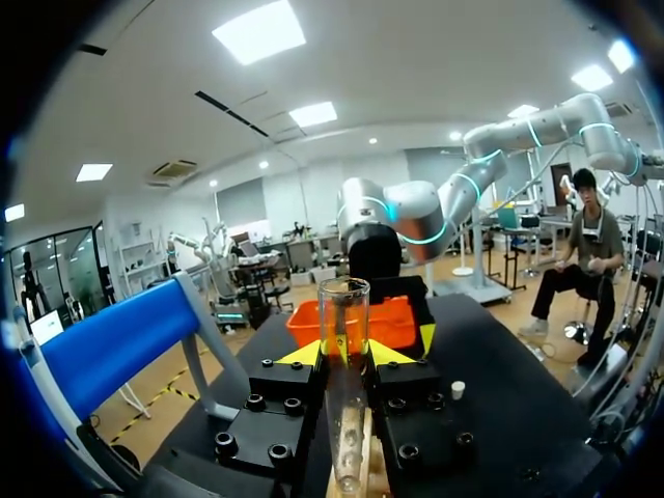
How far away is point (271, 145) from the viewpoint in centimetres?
342.0

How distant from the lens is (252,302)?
8.179 ft

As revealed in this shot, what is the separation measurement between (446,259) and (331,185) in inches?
121.78

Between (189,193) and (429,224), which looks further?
(189,193)

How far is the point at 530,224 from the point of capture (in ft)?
7.693

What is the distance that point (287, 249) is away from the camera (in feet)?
13.298

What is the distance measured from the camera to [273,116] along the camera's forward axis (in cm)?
242.5

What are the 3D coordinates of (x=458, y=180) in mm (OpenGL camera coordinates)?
(290, 201, -476)

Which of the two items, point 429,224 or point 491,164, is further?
point 491,164

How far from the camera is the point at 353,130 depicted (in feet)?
10.850

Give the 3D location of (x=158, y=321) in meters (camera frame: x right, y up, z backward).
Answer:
(-0.200, -0.067, -0.169)

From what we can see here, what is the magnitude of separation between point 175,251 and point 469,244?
518.3 cm

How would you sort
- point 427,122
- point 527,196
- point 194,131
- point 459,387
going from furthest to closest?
point 527,196, point 427,122, point 194,131, point 459,387

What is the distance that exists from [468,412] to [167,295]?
44.3 cm

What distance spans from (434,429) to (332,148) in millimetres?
4796

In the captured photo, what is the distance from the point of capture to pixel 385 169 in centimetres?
492.6

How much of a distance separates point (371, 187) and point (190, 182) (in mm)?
4704

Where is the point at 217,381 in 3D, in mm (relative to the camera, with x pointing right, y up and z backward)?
(-287, -278, -388)

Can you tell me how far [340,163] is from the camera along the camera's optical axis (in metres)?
4.937

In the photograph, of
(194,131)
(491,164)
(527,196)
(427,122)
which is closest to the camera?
(491,164)

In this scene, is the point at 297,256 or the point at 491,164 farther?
the point at 297,256

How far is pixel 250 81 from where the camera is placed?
1.508 m

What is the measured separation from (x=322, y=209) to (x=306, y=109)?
113.11 inches
